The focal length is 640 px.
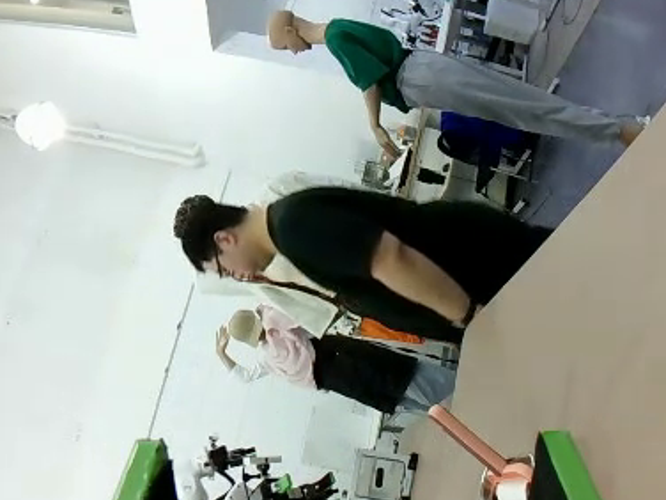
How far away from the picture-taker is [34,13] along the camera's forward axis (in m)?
4.051

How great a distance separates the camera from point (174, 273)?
4087mm

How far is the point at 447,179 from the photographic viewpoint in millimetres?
4092

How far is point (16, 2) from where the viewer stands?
4016mm

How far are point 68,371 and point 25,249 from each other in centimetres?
88.8

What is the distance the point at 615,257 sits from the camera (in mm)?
657

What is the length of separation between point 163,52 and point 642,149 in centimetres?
386.5

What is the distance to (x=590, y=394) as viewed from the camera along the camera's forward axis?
0.636 m

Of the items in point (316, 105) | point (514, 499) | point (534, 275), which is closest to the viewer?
point (514, 499)

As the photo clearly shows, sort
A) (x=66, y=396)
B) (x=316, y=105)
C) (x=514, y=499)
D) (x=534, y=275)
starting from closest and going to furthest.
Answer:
(x=514, y=499) → (x=534, y=275) → (x=66, y=396) → (x=316, y=105)

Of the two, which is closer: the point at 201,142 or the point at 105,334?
the point at 105,334

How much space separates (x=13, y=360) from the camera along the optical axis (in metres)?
3.683

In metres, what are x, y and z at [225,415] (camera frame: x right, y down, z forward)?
(-0.673, 1.023, 3.868)

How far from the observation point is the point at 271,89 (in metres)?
4.139

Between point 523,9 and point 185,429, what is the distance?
3611mm

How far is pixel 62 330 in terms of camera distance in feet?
12.527

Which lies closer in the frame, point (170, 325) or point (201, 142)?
point (170, 325)

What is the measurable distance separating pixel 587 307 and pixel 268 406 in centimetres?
344.4

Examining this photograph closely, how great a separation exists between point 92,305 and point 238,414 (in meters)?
1.158

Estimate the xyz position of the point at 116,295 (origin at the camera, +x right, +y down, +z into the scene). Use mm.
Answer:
(-1396, 279, 3964)

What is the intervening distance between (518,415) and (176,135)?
12.709 feet

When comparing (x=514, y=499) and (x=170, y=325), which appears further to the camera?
(x=170, y=325)

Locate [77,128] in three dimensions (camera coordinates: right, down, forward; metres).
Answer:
(-1.805, -0.865, 4.239)
